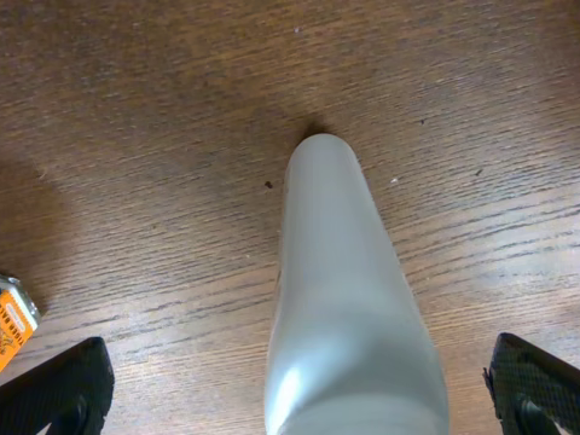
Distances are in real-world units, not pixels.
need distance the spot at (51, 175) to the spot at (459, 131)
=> About 15.4 centimetres, straight-line.
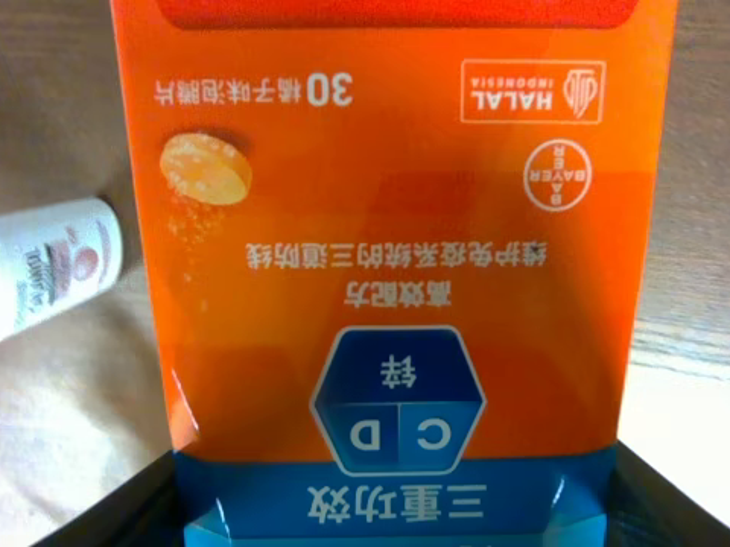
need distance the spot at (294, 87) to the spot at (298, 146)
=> About 0.7 centimetres, straight-line.
